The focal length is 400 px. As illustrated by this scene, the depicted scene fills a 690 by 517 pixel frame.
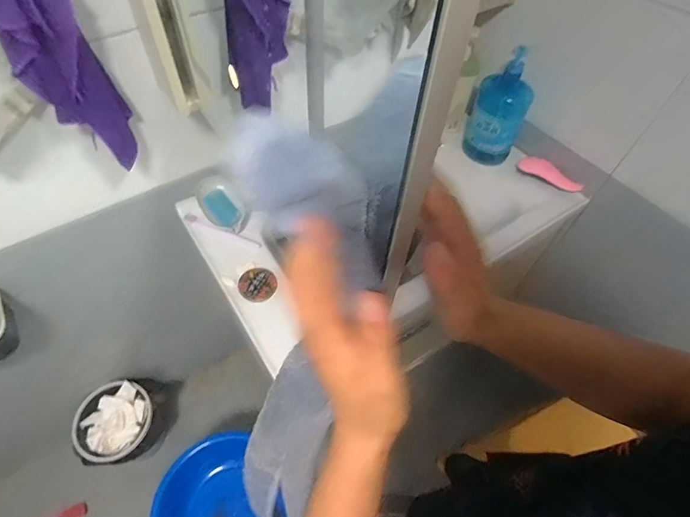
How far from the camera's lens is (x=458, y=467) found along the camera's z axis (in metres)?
0.721

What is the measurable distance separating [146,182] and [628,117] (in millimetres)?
936

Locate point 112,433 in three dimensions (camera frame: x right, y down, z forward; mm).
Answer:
(-649, 488, 1084)

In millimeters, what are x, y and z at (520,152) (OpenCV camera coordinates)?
(415, -253, 998)

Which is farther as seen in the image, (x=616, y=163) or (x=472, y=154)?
(x=472, y=154)

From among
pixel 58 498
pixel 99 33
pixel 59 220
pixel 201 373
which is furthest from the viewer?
pixel 201 373

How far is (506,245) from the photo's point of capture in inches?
40.78

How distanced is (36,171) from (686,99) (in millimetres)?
1092

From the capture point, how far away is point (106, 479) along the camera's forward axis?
121.3 centimetres

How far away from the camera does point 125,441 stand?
1.076m

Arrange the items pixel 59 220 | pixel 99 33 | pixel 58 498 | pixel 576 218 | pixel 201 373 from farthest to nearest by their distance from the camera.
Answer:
pixel 201 373
pixel 58 498
pixel 576 218
pixel 59 220
pixel 99 33

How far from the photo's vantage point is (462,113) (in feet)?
3.356

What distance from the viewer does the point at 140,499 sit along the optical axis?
1259 millimetres

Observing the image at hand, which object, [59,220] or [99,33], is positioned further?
[59,220]

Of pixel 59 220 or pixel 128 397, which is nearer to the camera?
pixel 59 220

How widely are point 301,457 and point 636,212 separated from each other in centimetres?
85.6

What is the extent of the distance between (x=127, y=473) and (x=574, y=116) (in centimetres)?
158.8

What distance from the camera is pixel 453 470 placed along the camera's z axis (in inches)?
28.38

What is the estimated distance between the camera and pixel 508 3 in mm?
897

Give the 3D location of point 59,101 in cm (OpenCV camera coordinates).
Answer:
(-40.9, -22.4, 55.1)

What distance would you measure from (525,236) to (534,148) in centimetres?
20.5

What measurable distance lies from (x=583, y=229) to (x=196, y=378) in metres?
1.247

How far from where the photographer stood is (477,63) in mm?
923
